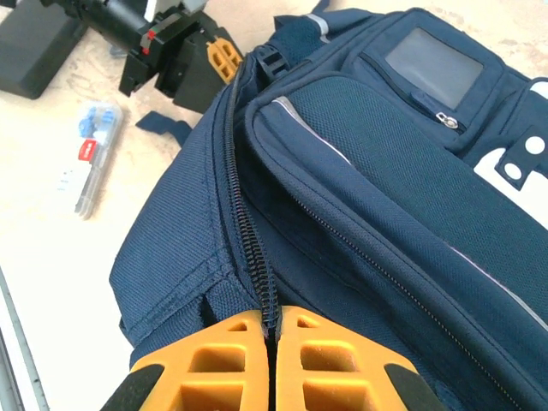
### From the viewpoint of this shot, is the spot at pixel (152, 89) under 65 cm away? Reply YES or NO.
YES.

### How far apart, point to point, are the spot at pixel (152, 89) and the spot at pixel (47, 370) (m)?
About 0.287 m.

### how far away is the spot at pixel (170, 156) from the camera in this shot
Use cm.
About 34.6 cm.

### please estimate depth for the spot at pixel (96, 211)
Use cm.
About 32.2 cm.

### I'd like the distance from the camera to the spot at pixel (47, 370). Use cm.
About 27.2 cm.

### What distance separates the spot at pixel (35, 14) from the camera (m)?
About 0.381 m.

